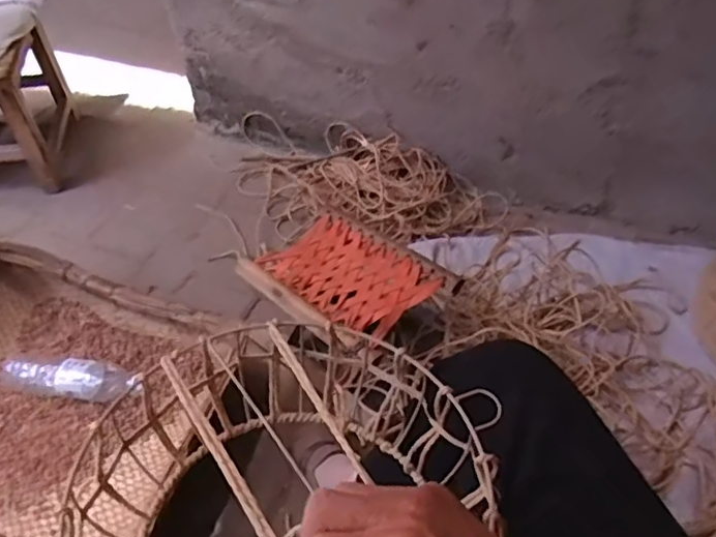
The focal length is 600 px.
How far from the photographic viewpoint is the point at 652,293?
1167 mm

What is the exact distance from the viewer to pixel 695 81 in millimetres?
1110

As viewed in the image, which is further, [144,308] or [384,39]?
[384,39]

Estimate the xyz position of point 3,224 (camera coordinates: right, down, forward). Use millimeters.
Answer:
(-816, -103, 1394)

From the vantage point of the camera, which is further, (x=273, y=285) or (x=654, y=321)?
(x=654, y=321)

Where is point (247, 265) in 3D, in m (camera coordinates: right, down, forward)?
(-0.176, -0.005, 0.966)

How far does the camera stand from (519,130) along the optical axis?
1.249m

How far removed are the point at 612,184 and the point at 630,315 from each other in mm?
341

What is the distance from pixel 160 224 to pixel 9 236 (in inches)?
14.54

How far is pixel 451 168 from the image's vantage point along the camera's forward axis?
137.8 cm

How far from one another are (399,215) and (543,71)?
1.288 feet

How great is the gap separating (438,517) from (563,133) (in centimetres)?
108.5

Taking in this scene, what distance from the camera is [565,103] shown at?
3.882 feet

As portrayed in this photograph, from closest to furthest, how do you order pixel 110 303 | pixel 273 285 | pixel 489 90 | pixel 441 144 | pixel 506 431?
1. pixel 506 431
2. pixel 273 285
3. pixel 110 303
4. pixel 489 90
5. pixel 441 144

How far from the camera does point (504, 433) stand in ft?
1.480

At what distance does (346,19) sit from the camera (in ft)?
3.944

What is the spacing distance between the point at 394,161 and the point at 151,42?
3.899ft

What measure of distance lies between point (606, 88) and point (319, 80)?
1.916 feet

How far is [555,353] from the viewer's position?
1037 mm

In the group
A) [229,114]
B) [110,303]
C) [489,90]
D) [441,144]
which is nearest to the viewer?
[110,303]

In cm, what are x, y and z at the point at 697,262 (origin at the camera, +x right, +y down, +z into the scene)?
(71.5, -1.3, 126.7)

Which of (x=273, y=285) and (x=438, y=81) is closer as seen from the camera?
(x=273, y=285)

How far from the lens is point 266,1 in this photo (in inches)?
47.75
